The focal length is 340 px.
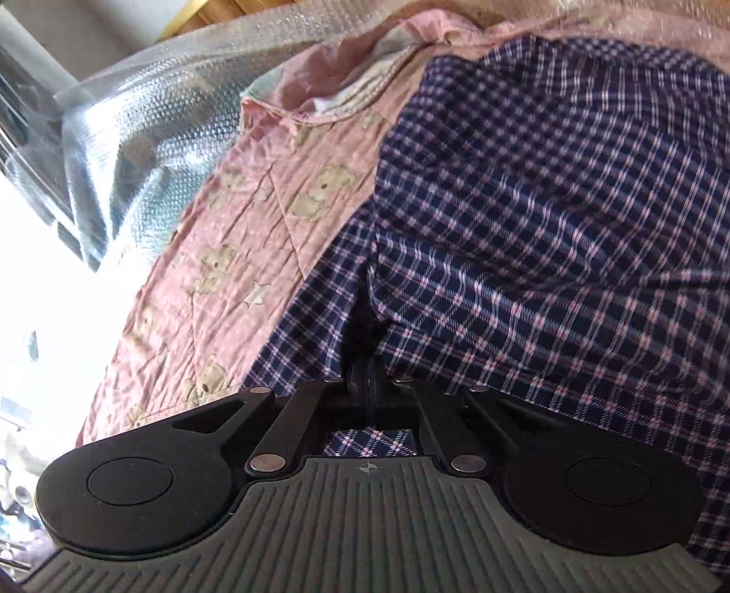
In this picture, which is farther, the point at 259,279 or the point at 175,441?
the point at 259,279

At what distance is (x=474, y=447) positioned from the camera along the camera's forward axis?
65 mm

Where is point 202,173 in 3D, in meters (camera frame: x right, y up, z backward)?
(-0.284, 0.208, -0.489)

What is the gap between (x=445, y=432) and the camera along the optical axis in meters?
0.07

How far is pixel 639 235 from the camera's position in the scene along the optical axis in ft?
0.46

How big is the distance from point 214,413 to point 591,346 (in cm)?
15.0

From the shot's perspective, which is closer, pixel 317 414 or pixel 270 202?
pixel 317 414

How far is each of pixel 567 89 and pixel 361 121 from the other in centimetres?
20.9

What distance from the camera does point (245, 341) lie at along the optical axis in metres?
0.25

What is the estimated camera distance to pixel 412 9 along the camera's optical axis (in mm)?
277

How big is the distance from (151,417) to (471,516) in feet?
1.08

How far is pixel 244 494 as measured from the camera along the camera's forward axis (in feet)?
0.17

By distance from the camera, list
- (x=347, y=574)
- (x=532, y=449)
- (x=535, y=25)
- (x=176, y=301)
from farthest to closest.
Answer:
1. (x=176, y=301)
2. (x=535, y=25)
3. (x=532, y=449)
4. (x=347, y=574)

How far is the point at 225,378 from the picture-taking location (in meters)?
0.24

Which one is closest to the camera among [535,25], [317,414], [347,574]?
[347,574]

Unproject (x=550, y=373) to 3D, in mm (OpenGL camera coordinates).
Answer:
(82, -35, -141)

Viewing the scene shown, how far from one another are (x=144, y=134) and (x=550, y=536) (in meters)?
0.70

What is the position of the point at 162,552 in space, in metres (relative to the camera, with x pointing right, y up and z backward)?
(-0.033, -0.039, -0.034)

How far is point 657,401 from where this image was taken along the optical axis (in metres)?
0.10

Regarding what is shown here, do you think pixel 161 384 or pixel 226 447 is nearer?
pixel 226 447

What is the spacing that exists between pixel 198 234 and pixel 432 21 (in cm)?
37.1

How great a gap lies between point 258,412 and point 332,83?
0.36 m

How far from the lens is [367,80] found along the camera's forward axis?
1.079 feet
